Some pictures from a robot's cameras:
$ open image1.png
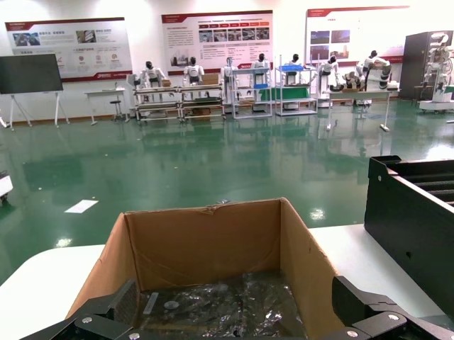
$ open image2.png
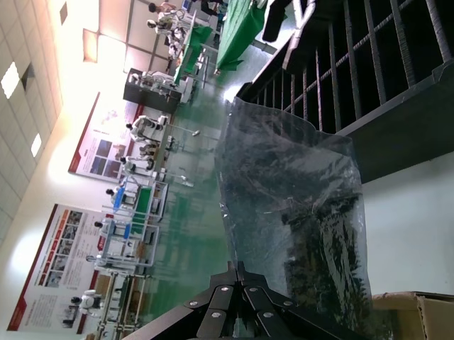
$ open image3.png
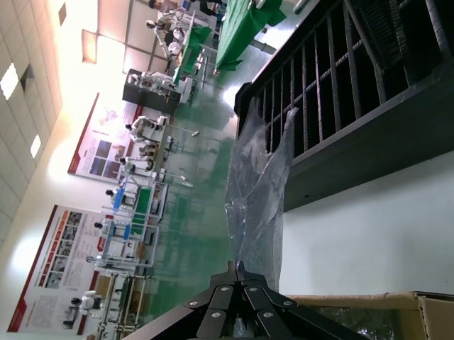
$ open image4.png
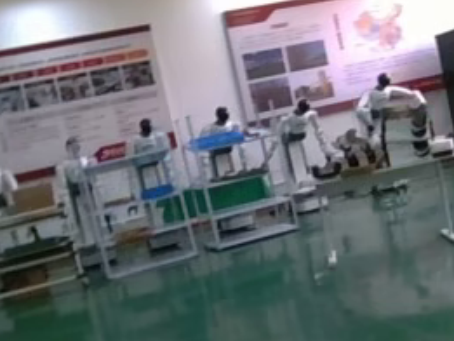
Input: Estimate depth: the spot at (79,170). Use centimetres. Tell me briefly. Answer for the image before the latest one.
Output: 765 cm from the camera.
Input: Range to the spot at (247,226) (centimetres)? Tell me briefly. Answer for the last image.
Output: I'd estimate 726 cm.
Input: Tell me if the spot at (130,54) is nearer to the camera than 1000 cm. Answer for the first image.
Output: yes
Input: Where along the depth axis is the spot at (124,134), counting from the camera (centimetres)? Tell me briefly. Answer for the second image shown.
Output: Close to 844 cm.
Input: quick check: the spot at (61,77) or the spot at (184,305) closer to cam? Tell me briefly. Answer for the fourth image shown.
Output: Closer: the spot at (184,305)
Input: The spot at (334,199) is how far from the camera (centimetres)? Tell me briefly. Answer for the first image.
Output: The depth is 243 cm.
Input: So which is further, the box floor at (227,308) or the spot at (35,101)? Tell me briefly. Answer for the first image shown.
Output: My answer is the spot at (35,101).
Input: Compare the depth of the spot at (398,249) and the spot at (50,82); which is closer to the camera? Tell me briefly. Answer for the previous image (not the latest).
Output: The spot at (398,249), I think.
